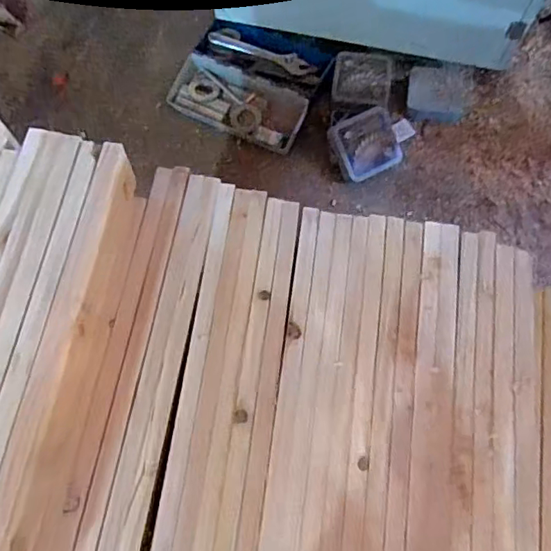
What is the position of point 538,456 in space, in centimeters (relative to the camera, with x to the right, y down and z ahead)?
(28.3, 19.6, 55.7)

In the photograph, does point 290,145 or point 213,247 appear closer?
point 213,247

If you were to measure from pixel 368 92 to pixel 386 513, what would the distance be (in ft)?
3.80

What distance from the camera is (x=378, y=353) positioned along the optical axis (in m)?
0.52

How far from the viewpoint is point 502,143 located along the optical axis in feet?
4.60

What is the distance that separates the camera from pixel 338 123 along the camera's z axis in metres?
1.31

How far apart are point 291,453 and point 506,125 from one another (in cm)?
125.2

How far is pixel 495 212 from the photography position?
133.5 centimetres

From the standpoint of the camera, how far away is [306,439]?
49.3 cm

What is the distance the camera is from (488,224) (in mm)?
1322

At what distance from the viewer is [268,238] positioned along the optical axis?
1.875ft

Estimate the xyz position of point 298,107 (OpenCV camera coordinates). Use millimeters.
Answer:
(60, -450, 1387)

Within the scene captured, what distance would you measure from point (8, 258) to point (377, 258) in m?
0.37

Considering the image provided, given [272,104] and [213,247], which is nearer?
[213,247]

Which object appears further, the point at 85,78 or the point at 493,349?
the point at 85,78

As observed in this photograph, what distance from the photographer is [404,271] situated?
1.816 ft

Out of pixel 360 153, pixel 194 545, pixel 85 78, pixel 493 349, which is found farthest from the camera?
pixel 85 78

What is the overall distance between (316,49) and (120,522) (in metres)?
1.31

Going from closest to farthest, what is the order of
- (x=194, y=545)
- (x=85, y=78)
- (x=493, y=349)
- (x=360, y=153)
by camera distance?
(x=194, y=545) < (x=493, y=349) < (x=360, y=153) < (x=85, y=78)

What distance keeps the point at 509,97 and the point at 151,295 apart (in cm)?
129.1

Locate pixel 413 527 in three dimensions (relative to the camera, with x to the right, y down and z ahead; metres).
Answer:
(0.123, 0.225, 0.460)

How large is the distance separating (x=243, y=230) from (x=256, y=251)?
30 mm

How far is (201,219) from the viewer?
0.58 meters
